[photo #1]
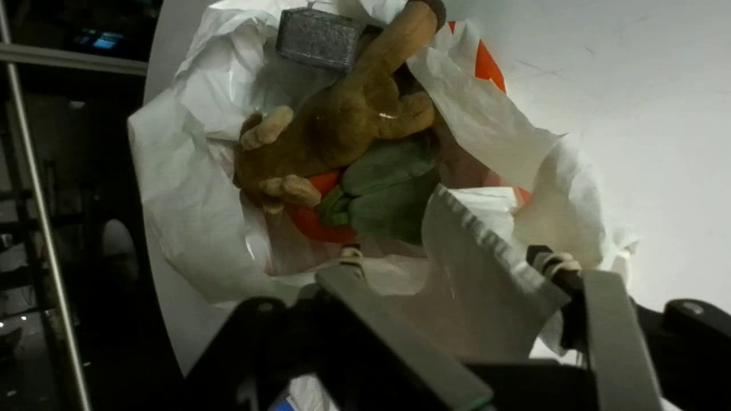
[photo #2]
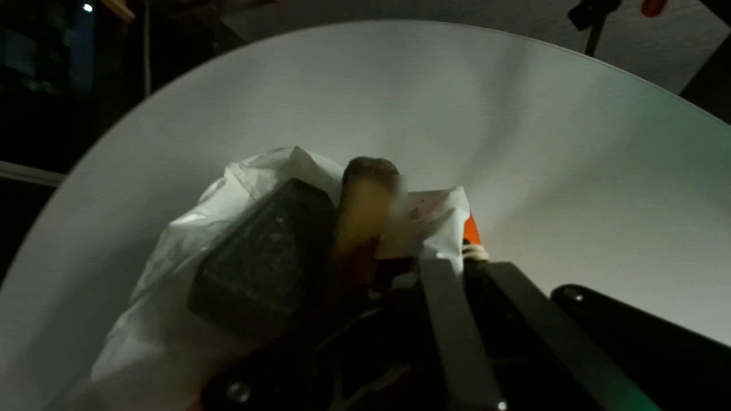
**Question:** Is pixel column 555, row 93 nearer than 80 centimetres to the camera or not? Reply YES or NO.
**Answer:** YES

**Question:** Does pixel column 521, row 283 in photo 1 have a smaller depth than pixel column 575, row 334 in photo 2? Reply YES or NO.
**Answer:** NO

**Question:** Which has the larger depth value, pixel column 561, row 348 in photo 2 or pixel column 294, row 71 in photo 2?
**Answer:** pixel column 294, row 71 in photo 2

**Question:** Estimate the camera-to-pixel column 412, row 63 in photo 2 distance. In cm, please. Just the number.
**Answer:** 36.4

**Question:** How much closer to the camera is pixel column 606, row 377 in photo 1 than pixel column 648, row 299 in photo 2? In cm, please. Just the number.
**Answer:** 19.2

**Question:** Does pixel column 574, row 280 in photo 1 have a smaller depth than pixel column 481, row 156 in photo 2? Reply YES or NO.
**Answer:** YES

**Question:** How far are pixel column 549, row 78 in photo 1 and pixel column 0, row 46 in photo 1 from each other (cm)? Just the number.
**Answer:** 178.0

